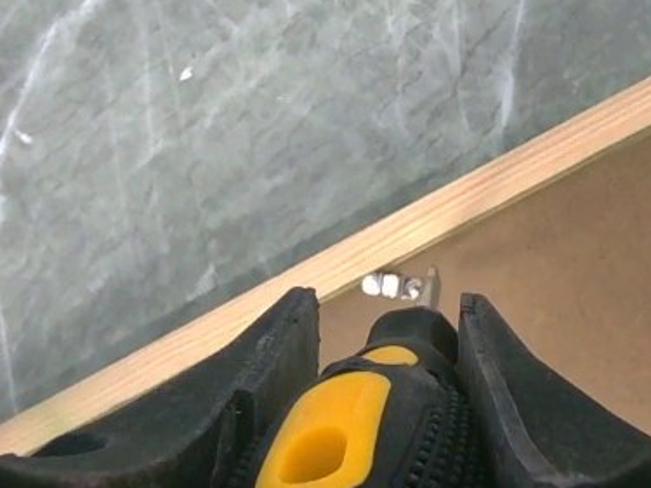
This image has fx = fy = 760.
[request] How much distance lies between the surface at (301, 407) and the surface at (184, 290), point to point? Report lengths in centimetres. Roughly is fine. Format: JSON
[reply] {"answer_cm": 22}
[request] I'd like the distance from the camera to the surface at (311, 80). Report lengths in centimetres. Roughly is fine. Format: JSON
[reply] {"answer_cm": 30}
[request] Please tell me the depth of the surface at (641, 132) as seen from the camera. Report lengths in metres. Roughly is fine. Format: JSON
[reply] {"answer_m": 0.26}
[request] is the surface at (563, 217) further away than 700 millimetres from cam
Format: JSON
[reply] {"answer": false}
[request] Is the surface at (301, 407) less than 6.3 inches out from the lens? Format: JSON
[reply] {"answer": true}
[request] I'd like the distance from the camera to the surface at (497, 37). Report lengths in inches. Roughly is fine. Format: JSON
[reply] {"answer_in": 11}
